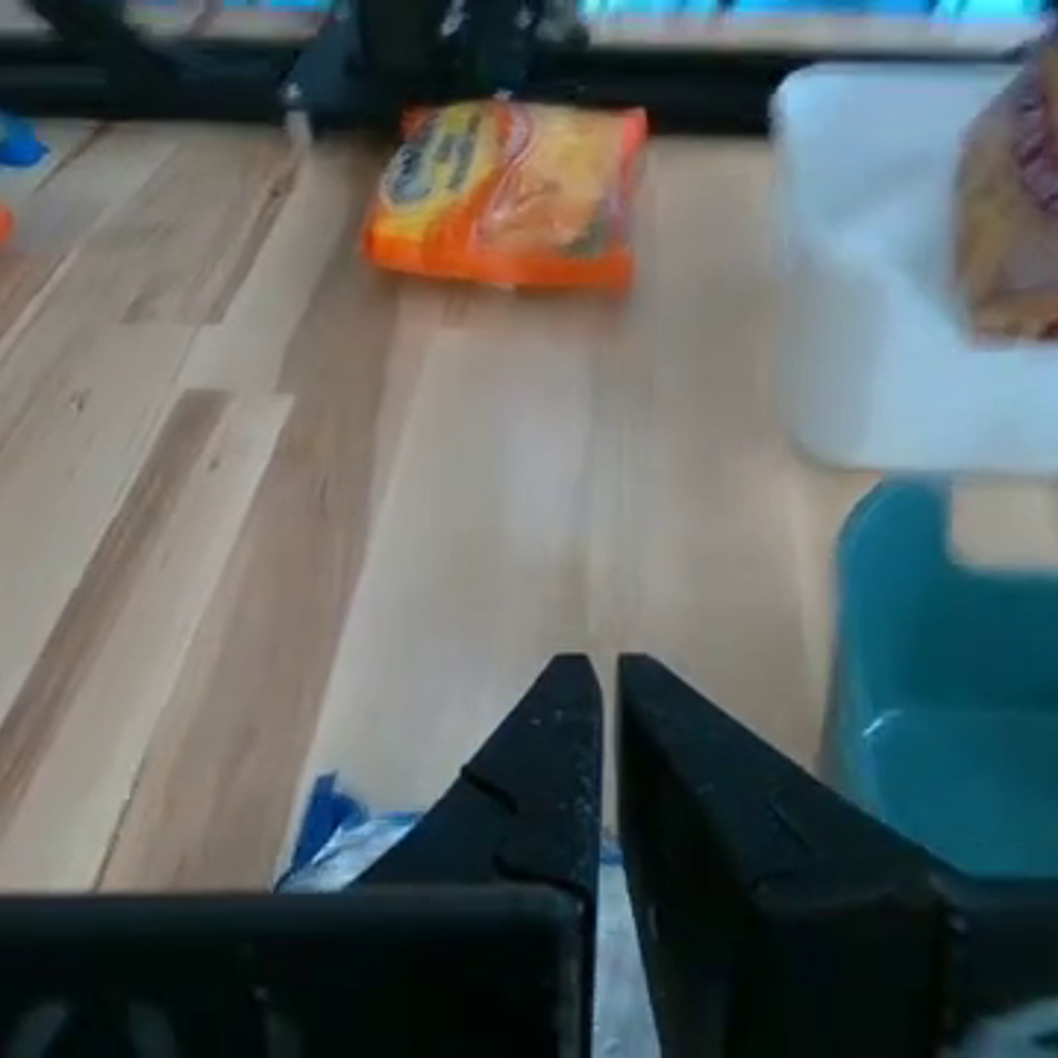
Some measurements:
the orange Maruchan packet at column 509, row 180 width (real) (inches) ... 4.1
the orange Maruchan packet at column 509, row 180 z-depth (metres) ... 0.393
